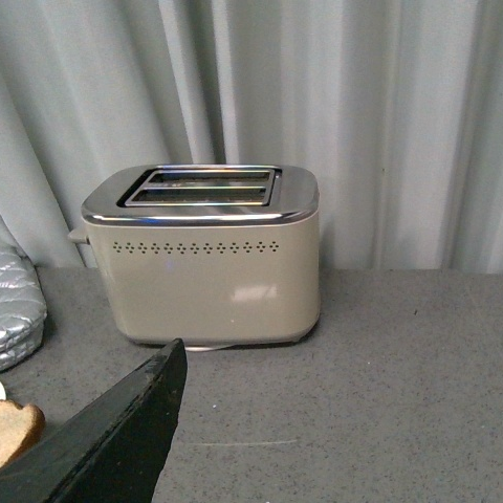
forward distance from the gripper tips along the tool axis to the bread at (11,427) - 152 millimeters
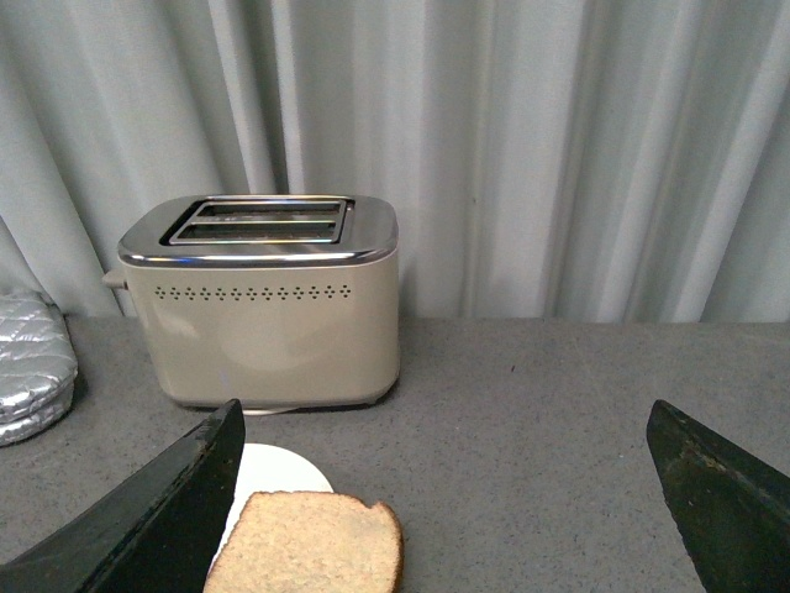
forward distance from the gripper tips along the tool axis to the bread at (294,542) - 144 millimeters
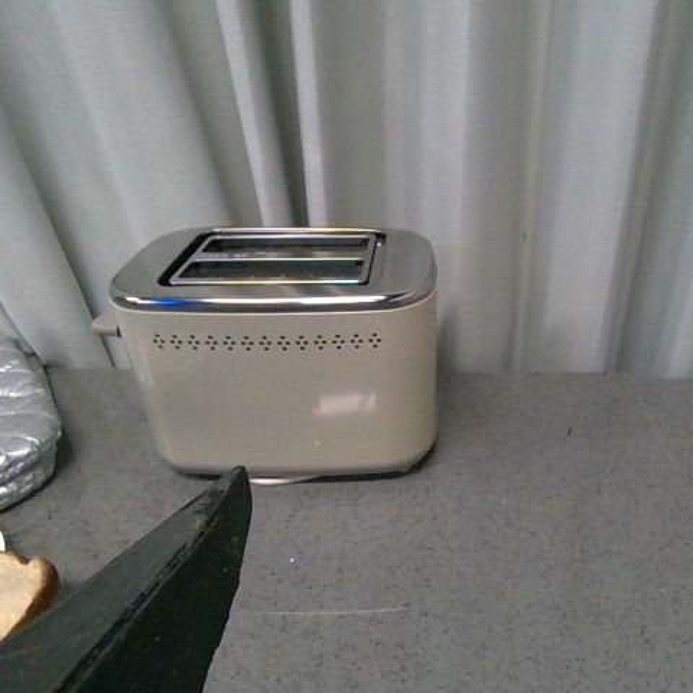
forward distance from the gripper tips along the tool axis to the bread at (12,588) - 153 millimeters
